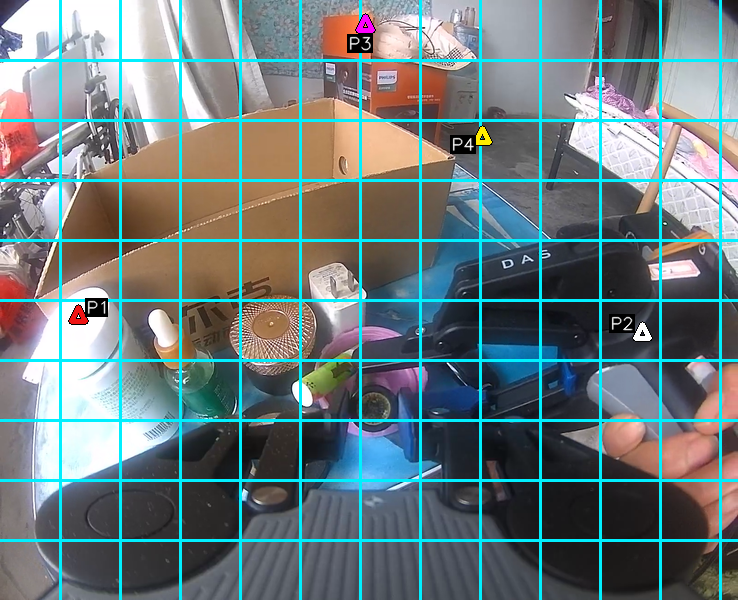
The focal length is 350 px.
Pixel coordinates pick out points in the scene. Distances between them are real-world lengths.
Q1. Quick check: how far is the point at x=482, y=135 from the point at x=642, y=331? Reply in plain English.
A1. Straight line: 230.1 cm.

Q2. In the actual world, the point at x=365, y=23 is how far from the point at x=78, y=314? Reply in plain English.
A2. It's about 145.6 cm.

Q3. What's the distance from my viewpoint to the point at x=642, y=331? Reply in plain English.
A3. Roughly 11.4 cm from the viewpoint.

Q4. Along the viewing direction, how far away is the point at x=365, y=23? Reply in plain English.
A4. Approximately 101.1 cm.

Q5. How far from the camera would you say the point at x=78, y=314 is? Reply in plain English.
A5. I'd say 12.9 cm.

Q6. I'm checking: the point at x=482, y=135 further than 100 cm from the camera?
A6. Yes.

